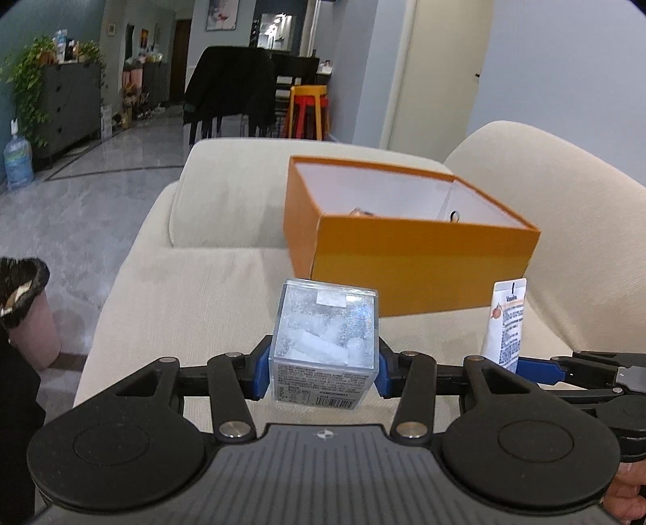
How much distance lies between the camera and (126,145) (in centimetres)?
237.3

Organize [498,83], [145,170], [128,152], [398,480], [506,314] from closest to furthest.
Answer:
1. [398,480]
2. [506,314]
3. [498,83]
4. [145,170]
5. [128,152]

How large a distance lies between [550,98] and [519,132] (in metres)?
0.168

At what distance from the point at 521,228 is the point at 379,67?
1787mm

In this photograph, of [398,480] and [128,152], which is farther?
[128,152]

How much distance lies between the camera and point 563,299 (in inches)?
16.03

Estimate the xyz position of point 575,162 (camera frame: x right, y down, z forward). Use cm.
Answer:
(49.1, -21.3, 41.7)

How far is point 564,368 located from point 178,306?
0.414 meters

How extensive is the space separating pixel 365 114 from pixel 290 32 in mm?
3452

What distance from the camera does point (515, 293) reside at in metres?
0.203

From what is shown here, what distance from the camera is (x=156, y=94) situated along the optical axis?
4224mm

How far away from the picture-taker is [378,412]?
10.20 inches

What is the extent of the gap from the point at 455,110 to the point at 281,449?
7.614 feet

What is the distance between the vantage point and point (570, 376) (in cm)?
16.9

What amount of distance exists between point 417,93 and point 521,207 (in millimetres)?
1615

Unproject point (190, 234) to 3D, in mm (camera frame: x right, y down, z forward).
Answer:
(-239, -61, 488)

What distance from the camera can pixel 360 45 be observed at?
1.611 metres

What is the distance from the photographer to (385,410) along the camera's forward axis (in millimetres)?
263

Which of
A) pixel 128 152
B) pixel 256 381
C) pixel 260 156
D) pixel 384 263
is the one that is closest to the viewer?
pixel 256 381

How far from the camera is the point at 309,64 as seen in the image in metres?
2.230

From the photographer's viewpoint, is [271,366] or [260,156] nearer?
[271,366]

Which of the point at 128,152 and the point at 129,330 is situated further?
the point at 128,152

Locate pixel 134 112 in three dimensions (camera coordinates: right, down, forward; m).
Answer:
(-3.123, -2.557, 3.656)
